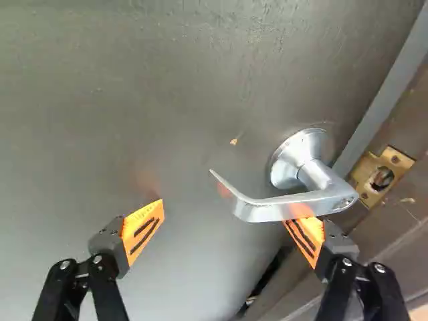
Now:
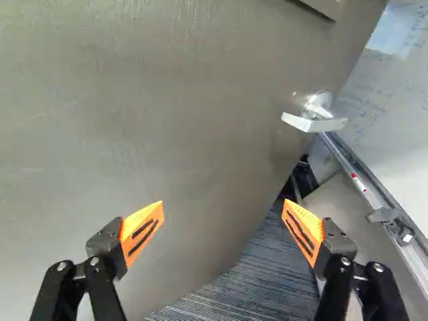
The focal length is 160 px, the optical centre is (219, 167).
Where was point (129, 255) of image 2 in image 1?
on the gripper
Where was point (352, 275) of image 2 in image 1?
on the gripper
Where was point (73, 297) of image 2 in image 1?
on the gripper
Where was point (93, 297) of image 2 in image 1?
on the gripper
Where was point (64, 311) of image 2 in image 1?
on the gripper
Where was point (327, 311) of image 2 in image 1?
on the gripper
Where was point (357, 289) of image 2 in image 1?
on the gripper
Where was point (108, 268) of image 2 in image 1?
on the gripper
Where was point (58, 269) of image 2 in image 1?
on the gripper
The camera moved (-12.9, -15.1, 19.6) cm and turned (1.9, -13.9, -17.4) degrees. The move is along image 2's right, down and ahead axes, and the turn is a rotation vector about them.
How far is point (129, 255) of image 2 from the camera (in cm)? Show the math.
Same point in image 1: it moves with the camera, so can't triangulate
Estimated depth ≈ 12.4 cm
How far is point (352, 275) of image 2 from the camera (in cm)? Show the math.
Same point in image 1: it moves with the camera, so can't triangulate
Estimated depth ≈ 9.4 cm
